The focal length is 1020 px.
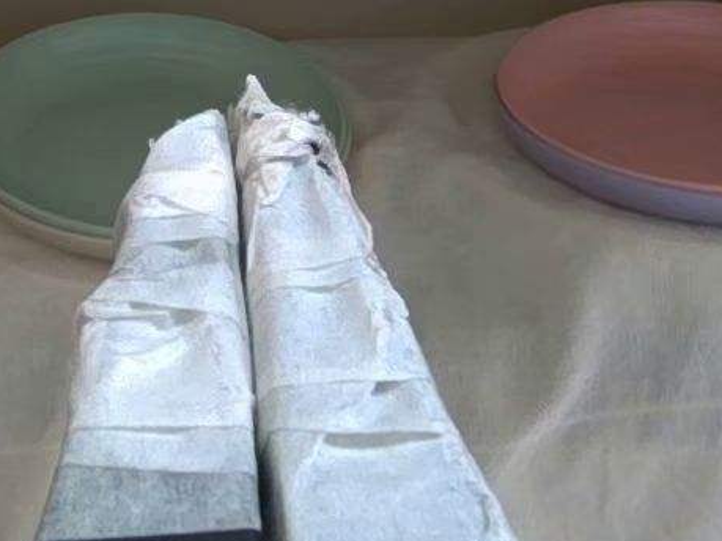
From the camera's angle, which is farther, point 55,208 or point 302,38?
point 302,38

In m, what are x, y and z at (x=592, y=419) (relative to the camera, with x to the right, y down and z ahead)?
(0.096, 0.063, 0.474)

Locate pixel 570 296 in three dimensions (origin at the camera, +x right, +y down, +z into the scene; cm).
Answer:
(8.6, 1.0, 46.3)

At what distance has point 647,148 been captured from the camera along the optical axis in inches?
21.10

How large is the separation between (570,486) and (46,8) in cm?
44.1

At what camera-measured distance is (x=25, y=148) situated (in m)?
0.481

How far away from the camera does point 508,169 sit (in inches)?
19.95

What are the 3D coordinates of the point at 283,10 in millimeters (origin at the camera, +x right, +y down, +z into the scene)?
(-53, -178, 690)

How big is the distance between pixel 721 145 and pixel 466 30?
23.5 cm

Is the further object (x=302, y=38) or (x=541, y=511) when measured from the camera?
(x=302, y=38)

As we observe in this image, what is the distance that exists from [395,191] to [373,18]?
0.253 meters

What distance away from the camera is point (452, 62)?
59.1 centimetres

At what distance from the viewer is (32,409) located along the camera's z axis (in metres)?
0.418

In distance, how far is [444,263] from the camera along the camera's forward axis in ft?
1.549

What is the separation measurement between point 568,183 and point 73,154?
0.774 feet

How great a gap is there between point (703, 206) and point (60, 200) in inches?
11.08

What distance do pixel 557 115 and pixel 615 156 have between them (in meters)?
0.038

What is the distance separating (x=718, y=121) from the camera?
566mm

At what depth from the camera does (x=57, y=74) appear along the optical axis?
0.530 m

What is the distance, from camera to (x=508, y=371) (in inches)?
17.94
